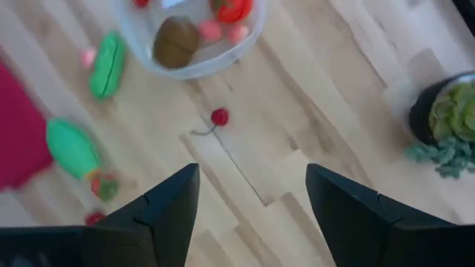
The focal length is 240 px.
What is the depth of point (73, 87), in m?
0.339
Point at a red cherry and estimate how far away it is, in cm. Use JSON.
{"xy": [220, 116], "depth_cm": 31.9}
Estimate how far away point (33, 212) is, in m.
0.357
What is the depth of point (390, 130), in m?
0.331
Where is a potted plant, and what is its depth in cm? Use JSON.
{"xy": [442, 110], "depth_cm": 25.7}
